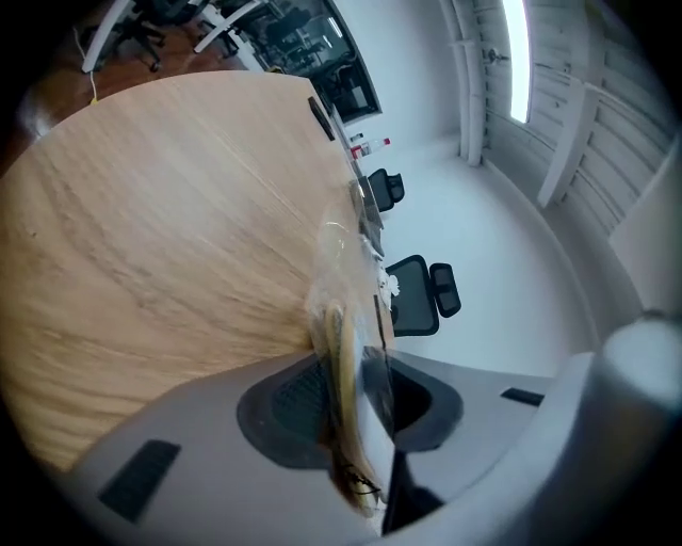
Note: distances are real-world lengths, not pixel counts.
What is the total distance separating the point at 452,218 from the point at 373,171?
5.083 feet

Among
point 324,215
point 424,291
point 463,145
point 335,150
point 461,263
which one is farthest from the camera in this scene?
point 463,145

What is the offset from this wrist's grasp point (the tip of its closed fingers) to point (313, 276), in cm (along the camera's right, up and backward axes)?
(-3.6, 4.7, -4.3)

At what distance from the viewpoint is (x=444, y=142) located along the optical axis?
194.3cm

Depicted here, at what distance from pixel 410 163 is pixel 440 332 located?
8.224 feet

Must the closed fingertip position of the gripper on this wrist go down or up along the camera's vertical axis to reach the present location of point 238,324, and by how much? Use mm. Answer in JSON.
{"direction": "up", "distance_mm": 27}

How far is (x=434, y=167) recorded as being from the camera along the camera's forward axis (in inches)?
79.60

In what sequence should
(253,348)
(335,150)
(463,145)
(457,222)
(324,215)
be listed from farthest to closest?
(463,145), (457,222), (335,150), (324,215), (253,348)

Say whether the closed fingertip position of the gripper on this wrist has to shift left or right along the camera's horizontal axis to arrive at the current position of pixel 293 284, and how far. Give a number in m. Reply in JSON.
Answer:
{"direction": "left", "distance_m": 0.046}

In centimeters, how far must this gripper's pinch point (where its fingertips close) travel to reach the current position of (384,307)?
46.9

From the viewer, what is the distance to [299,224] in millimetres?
151

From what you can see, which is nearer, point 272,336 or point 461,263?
point 272,336

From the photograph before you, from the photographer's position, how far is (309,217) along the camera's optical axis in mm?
175

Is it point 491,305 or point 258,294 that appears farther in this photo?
point 491,305

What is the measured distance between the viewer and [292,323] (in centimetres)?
12.0

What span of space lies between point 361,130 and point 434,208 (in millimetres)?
1656

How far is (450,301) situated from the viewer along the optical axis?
3.079ft

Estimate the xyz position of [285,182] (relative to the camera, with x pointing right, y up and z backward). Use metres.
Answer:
(-0.057, 0.085, -0.141)

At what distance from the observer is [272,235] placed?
0.110m

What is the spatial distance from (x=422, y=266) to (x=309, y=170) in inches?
39.11

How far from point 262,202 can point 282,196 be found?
0.032m

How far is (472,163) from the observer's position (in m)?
1.777

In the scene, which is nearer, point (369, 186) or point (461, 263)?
point (369, 186)

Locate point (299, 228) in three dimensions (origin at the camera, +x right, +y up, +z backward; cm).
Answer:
(-4.2, 4.0, -14.9)

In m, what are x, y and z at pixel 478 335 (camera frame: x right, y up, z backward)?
(1.135, -0.544, -1.057)

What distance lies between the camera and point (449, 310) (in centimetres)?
91.8

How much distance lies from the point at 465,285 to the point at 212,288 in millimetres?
1702
